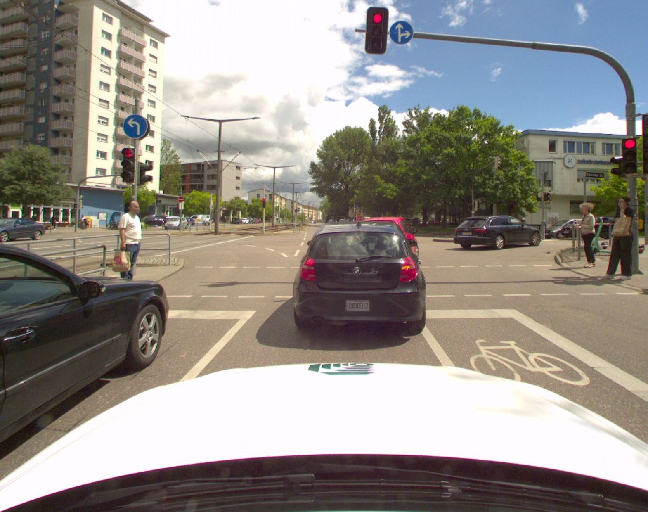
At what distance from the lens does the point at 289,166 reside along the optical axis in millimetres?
62582

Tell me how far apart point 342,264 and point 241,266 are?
24.8 ft

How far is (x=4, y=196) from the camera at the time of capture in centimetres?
4187

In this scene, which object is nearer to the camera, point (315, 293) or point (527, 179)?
point (315, 293)

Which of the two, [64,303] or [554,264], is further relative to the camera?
[554,264]

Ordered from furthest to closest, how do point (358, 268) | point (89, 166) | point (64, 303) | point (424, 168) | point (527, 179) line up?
point (89, 166), point (424, 168), point (527, 179), point (358, 268), point (64, 303)

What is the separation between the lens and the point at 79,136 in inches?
2435

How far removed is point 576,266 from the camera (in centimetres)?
1077

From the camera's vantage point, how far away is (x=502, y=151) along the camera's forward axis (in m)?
35.7

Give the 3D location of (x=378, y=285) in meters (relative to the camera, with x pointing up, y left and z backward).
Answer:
(-0.32, -0.65, -4.76)

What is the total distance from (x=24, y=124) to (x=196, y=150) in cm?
5147

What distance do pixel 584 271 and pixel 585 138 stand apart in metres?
40.0

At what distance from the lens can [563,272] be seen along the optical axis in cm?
984

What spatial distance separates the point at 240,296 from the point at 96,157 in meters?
67.9

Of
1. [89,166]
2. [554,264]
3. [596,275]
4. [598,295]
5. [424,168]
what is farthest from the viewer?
[89,166]

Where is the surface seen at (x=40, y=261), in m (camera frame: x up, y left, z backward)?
(-0.03, 2.08, -3.03)

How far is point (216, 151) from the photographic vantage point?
109 feet

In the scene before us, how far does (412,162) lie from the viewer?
44.5 metres

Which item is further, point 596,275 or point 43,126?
point 43,126

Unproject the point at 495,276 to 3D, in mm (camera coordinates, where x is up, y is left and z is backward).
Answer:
(-448, -4117, -9554)

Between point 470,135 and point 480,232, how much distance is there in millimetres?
22386

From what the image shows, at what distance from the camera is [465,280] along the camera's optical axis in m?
8.95

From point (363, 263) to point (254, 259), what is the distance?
9360 millimetres
